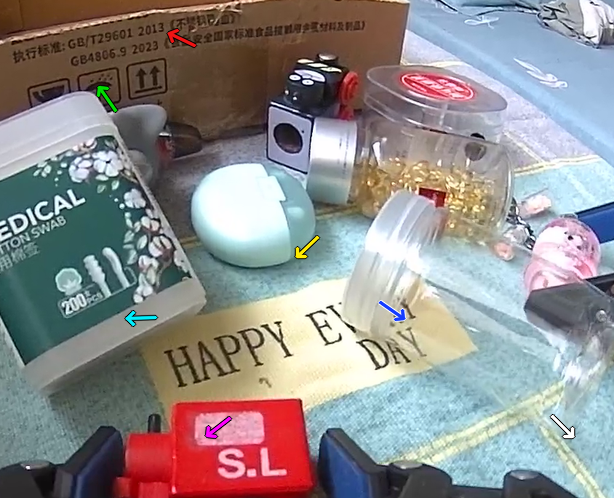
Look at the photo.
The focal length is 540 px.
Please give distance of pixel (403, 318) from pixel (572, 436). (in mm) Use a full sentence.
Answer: The estimated distance from pixel (572, 436) to pixel (403, 318) is 80 millimetres.
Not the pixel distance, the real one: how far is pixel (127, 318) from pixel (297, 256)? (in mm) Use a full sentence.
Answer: The distance from pixel (127, 318) to pixel (297, 256) is 97 millimetres.
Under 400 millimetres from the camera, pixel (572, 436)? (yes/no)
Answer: Yes.
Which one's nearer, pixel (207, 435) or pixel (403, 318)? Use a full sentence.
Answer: Looking at pixel (207, 435) and pixel (403, 318), what sits nearer the lens is pixel (207, 435).
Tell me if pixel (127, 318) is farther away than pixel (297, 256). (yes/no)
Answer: No.
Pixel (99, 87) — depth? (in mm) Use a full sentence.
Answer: Pixel (99, 87) sits 236 millimetres from the camera.
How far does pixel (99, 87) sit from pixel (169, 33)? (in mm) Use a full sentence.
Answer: Measured in 3D, the distance from pixel (169, 33) to pixel (99, 87) is 42 millimetres.
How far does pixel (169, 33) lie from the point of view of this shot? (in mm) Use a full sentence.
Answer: Pixel (169, 33) lies at roughly 238 millimetres from the camera.
